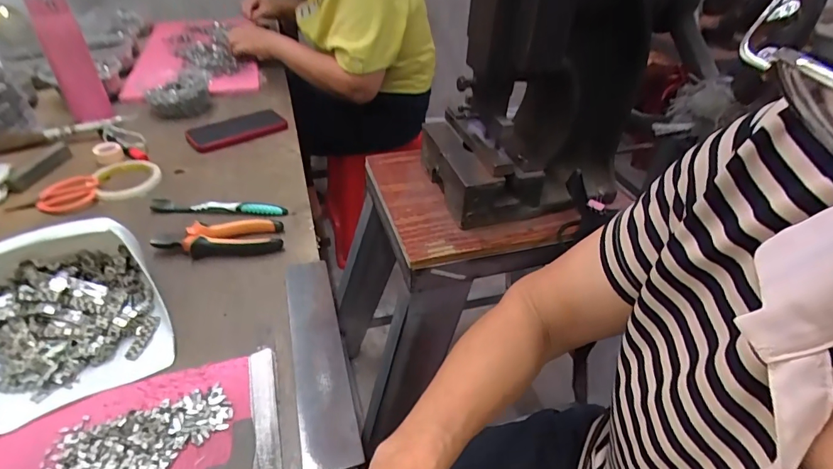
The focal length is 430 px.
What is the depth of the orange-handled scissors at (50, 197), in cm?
61.2
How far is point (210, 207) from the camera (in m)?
0.595
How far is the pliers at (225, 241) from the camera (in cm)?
54.7
